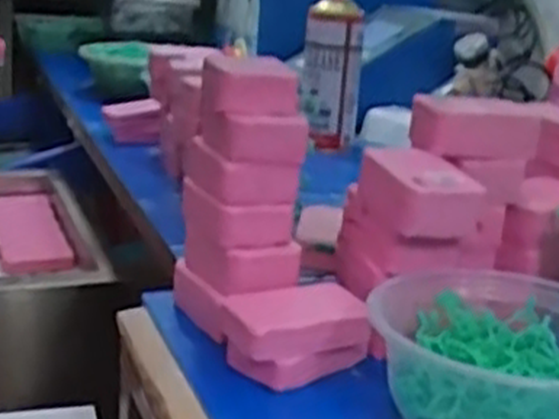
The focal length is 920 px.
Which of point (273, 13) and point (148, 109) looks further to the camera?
point (273, 13)

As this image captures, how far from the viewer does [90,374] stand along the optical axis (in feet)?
2.91

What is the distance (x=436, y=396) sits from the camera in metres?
0.41

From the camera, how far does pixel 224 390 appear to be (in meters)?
0.48

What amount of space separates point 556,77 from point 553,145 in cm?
56.0

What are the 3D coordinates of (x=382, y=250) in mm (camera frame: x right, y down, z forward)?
(55, 22, 492)

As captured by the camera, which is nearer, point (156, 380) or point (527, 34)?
point (156, 380)

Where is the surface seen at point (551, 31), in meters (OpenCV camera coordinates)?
(0.382, -0.252, 1.274)

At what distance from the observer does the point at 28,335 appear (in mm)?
831

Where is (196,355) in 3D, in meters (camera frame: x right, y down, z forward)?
(-0.046, 0.082, 0.515)

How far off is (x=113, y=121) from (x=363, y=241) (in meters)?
0.55

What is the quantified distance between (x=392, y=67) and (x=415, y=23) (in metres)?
0.09

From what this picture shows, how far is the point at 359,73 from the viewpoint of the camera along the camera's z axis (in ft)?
3.39

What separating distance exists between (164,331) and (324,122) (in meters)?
0.52

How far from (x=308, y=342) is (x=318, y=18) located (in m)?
0.59

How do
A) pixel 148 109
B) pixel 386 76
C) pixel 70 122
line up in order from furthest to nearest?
pixel 70 122 > pixel 386 76 > pixel 148 109

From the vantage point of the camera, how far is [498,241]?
0.55m

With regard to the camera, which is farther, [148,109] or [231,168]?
[148,109]

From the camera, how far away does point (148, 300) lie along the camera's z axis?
1.908 ft

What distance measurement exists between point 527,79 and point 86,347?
695 mm

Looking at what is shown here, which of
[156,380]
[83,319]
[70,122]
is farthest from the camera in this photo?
[70,122]

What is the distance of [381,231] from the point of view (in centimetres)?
49.1

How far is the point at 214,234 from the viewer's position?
0.51 m
